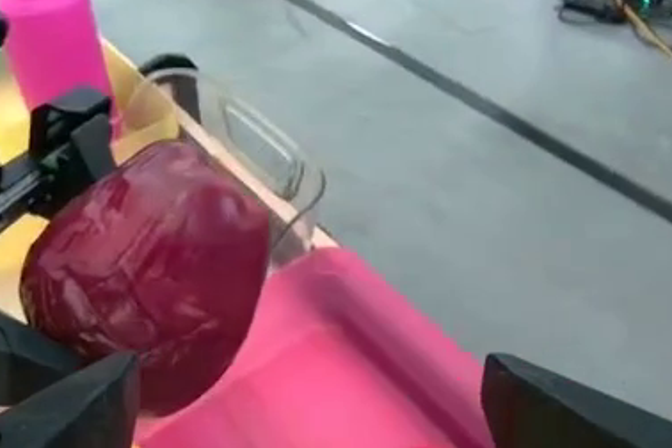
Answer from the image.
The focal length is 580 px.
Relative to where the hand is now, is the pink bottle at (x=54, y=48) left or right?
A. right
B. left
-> B
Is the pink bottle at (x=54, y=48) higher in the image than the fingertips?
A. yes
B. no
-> A
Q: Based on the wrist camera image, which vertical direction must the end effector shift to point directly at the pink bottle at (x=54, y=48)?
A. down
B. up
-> B
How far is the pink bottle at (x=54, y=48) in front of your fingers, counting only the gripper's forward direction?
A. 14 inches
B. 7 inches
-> A
